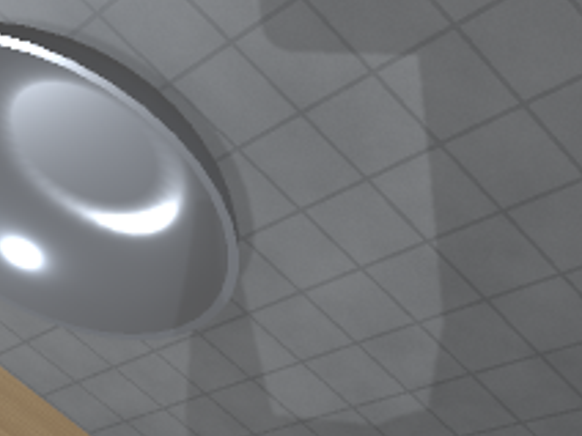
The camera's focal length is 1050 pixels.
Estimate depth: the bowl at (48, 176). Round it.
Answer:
0.33 meters
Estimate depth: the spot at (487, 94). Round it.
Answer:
0.25 meters
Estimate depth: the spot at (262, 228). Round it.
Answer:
0.32 meters
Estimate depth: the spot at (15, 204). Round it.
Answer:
0.34 meters
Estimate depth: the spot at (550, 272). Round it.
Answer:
0.29 meters
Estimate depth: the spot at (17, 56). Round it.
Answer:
0.29 meters
